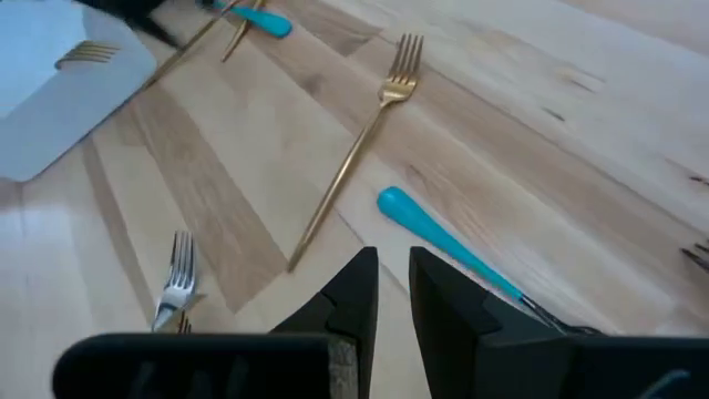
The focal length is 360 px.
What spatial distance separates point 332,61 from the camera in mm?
295

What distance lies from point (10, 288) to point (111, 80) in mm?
196

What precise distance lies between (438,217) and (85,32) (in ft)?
1.078

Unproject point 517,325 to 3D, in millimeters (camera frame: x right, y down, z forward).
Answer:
(27, 22, 62)

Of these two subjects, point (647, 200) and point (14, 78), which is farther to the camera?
point (14, 78)

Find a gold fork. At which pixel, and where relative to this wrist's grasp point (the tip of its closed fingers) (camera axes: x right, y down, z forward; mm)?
[360,150], offset (-10, -52, 138)

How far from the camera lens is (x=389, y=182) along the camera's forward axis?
0.229 metres

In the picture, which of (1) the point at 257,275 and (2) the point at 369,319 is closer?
(2) the point at 369,319

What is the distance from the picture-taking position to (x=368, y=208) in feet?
0.736

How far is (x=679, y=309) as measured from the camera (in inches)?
6.15

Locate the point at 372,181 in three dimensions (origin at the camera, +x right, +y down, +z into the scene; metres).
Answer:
(0.008, -0.012, 0.233)

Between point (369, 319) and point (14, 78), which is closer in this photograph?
point (369, 319)

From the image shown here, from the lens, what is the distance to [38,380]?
24.0 cm

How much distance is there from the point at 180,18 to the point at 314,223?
1.088ft

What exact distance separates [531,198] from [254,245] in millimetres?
171

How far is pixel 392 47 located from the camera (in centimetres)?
28.3

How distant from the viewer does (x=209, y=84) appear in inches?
13.08

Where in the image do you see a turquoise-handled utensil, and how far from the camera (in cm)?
(444, 239), 20.0 cm

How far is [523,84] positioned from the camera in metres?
0.232
